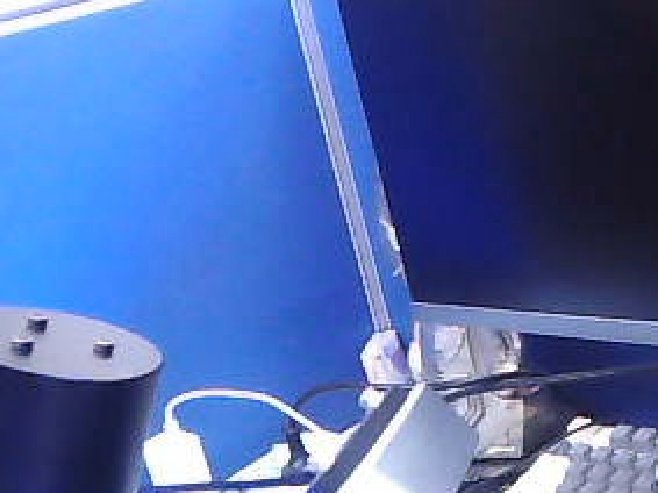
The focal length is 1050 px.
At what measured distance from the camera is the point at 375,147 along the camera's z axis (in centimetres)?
73.3

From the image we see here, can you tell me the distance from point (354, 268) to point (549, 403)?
0.967ft

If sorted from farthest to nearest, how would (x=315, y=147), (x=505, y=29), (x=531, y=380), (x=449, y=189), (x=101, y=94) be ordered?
(x=315, y=147)
(x=101, y=94)
(x=531, y=380)
(x=449, y=189)
(x=505, y=29)

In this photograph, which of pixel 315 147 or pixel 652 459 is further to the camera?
pixel 315 147

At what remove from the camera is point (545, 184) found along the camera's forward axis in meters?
0.644

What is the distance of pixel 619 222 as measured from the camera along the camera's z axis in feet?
2.029

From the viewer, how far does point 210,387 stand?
3.104 ft

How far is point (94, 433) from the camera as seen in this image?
0.923 feet

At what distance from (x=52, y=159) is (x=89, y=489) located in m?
0.590

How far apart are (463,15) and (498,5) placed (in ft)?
0.086

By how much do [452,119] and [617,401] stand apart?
0.988ft

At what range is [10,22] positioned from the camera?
81.7cm

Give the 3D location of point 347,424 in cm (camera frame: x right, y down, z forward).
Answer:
(1.9, 17.9, 105.5)

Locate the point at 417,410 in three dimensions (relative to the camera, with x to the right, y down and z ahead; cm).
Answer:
(2.1, 4.0, 25.3)

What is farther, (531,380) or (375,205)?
(375,205)

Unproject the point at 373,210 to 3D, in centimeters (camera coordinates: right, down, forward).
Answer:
(4.4, -3.6, 105.9)

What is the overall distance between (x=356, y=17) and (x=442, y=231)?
0.152 meters

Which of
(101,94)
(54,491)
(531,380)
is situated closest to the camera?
(54,491)

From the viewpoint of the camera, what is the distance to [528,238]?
2.204ft

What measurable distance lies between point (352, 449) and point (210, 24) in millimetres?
739

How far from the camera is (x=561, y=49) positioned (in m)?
0.598

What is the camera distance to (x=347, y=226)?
1.055 meters

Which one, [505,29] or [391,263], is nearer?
[505,29]
